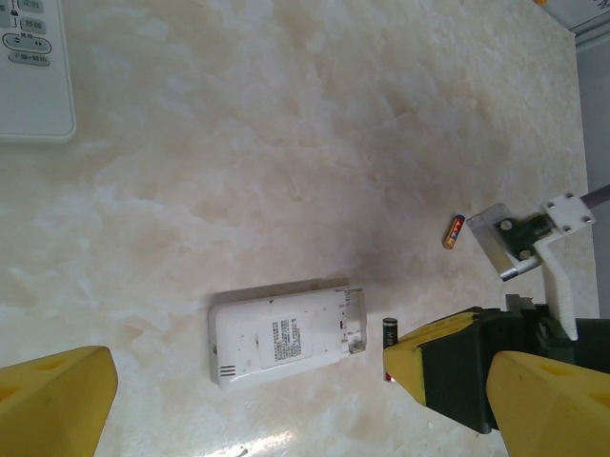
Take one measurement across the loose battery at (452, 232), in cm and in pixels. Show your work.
True size ≈ 4.2 cm
Edge pixels: (445, 249), (460, 214)
Size in pixels = √((460 − 445)² + (249 − 214)²) = 38 px
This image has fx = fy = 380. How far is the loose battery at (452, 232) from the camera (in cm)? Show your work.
Depth = focal length × true size / size in pixels = 380 × 4.2 / 38 = 42.0 cm
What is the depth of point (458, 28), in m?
0.445
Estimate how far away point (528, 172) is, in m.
0.517
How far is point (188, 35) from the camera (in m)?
0.246
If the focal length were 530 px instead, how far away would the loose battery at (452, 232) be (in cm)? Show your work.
Depth = focal length × true size / size in pixels = 530 × 4.2 / 38 = 58.6 cm
